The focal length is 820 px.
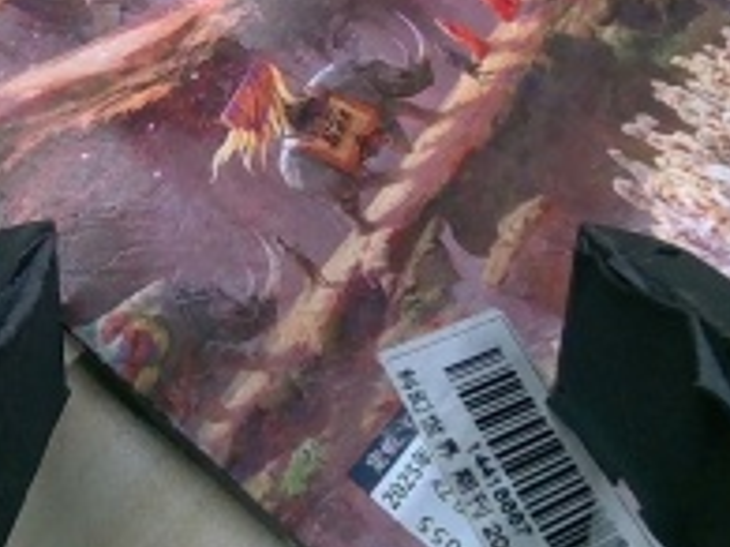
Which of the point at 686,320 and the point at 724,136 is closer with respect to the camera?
the point at 686,320

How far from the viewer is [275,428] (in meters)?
0.106

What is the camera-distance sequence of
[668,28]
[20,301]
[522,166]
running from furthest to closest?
[668,28], [522,166], [20,301]

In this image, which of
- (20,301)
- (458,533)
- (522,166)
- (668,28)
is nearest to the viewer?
(20,301)

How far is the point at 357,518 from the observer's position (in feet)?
0.338

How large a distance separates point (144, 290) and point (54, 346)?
0.086ft

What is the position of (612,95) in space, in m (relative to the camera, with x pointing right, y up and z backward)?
(0.043, 0.031, -0.149)

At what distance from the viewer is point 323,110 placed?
0.132m

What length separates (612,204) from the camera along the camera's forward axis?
127mm

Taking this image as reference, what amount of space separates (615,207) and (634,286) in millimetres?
42

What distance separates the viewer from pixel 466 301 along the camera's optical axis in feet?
0.398

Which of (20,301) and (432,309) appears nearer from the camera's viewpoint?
(20,301)

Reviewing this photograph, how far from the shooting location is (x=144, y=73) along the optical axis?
0.127 metres

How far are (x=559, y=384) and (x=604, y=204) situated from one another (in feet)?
0.104

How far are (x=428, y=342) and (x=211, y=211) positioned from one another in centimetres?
3.7

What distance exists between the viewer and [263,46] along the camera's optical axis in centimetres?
13.5

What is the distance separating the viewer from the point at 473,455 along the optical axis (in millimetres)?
111

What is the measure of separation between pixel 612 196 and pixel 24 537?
9.4 cm

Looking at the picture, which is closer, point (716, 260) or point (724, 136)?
point (716, 260)

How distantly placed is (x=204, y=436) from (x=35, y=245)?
3.4cm

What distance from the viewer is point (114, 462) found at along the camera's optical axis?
10.0 centimetres

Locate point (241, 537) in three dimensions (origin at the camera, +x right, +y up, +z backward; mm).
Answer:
(-15, -33, -100)

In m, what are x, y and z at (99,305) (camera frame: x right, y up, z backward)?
(-0.037, -0.004, -0.109)
